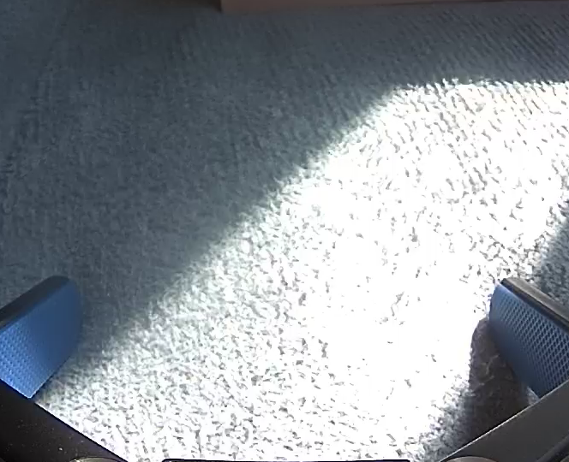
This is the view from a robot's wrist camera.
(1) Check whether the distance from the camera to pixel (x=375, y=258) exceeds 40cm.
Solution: No
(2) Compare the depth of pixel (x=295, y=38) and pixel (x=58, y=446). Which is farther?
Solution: pixel (x=295, y=38)
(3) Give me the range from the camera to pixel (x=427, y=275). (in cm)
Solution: 15.8
